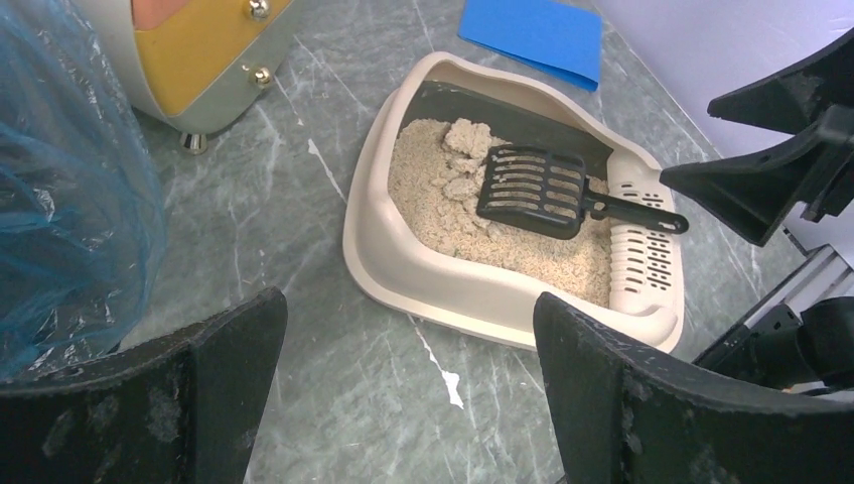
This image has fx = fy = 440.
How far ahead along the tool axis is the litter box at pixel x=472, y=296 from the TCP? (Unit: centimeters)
Estimated 12.2 cm.

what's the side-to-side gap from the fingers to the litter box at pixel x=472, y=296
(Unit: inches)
1.8 in to the right, approximately.

